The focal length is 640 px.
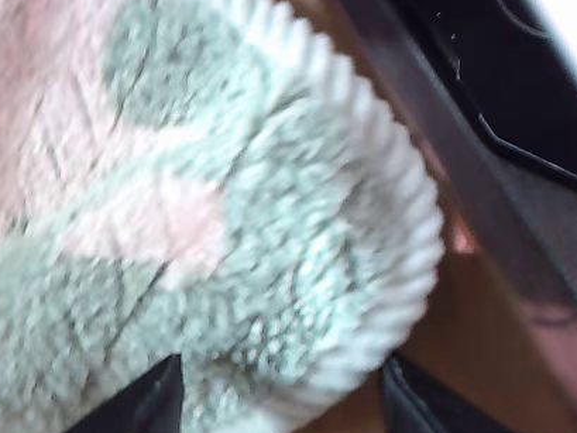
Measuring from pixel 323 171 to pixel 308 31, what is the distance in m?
0.029

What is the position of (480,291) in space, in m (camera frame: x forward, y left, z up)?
(0.142, -0.042, -0.016)

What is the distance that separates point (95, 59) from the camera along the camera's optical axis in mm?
151

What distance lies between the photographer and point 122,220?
5.81 inches

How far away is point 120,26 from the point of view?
148 millimetres

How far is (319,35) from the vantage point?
132 mm

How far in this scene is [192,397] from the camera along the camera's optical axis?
14.7 cm

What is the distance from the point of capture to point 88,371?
158mm

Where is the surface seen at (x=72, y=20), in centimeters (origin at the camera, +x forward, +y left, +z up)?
(15.2, 5.1, 4.7)

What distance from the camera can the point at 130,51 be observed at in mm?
148

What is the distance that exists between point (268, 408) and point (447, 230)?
0.183 feet

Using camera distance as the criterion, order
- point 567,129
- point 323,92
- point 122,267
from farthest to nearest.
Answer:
point 567,129
point 122,267
point 323,92

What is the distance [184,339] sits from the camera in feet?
0.471

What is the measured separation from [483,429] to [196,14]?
0.101m

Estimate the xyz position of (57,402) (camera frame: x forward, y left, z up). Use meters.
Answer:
(0.162, 0.060, -0.048)

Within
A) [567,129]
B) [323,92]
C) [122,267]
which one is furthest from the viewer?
[567,129]

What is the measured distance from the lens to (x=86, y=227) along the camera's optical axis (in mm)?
153

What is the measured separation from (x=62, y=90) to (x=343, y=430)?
0.108 metres

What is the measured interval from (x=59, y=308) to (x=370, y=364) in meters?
0.079

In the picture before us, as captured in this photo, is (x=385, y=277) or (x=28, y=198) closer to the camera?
(x=385, y=277)

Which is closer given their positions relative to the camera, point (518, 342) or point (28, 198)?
point (518, 342)

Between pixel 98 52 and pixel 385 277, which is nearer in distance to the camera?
pixel 385 277

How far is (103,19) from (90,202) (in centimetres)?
4.3
